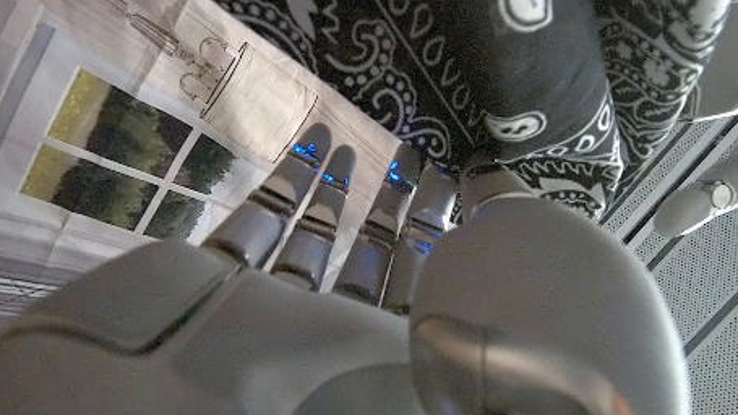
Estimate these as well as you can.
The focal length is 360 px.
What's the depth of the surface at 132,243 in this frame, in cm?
52.6
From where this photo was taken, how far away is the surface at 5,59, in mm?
380
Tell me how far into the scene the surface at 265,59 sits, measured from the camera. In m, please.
0.449
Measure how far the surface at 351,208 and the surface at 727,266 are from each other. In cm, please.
112.0
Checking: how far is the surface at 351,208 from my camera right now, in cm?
58.5
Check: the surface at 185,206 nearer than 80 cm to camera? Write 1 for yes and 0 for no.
1
